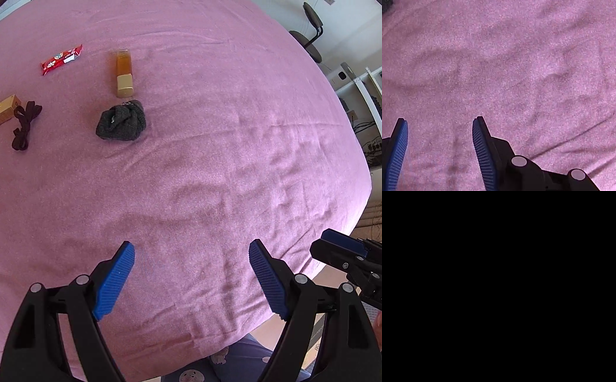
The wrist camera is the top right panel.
Estimate the distance that separates the spot at 430,116 and the spot at 531,151. Measure in cm.
=> Approx. 14.9cm
Estimate the distance that separates the spot at 579,112 and the spot at 488,151. Measure in cm.
=> Approx. 20.0cm
Estimate the distance that separates the spot at 554,28 and the spot at 403,16. Measure in cm.
=> Approx. 23.9cm
The spot at 488,151 or the spot at 430,116: which one is farther away from the camera?
=> The spot at 430,116
How far away from the viewer does the spot at 554,28 sit, in cm?
=> Approx. 26.8cm
